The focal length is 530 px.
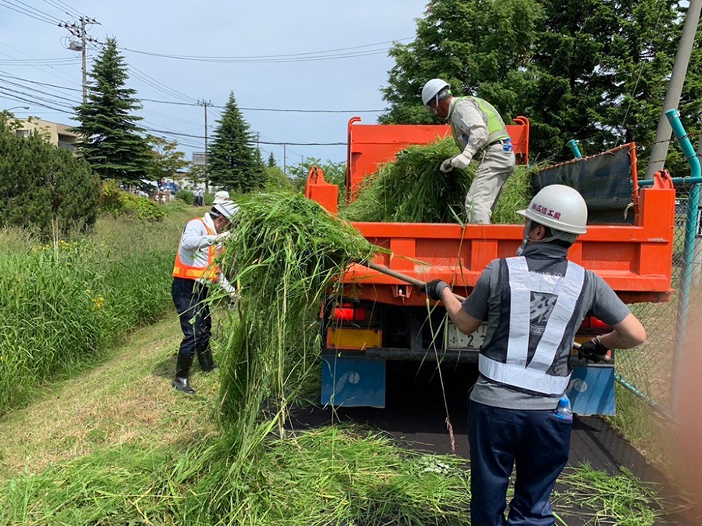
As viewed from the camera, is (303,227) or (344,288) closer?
(303,227)

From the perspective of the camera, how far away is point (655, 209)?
3.23 metres

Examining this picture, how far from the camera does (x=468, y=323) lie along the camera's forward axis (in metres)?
2.26

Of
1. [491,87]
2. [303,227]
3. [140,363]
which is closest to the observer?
[303,227]

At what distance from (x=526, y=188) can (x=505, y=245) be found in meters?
2.48

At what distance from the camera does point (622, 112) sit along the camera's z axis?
18.1 m

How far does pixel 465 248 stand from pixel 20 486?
294 cm

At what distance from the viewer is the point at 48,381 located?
5431 millimetres

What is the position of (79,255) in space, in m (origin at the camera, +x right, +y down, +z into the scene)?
(-3.69, -0.11, 7.16)

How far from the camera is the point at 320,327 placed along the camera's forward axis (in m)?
3.56

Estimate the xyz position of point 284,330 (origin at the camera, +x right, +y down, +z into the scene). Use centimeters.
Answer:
(-33, 33, 257)

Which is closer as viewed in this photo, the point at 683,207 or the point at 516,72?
the point at 683,207

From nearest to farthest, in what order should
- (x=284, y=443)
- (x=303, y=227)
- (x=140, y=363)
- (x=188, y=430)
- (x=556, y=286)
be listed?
1. (x=556, y=286)
2. (x=303, y=227)
3. (x=284, y=443)
4. (x=188, y=430)
5. (x=140, y=363)

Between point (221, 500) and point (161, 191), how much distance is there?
39.9m

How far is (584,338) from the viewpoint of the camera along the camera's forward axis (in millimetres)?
3507

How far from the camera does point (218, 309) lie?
9.17 feet

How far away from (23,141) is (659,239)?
13.6m

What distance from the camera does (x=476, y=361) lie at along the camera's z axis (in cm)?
358

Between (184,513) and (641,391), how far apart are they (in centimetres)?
380

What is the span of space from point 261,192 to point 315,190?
0.71 m

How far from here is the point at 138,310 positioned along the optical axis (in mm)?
7685

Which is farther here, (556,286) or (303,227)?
(303,227)

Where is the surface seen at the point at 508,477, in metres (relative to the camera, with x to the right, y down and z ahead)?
(0.66, 0.91, 2.22)
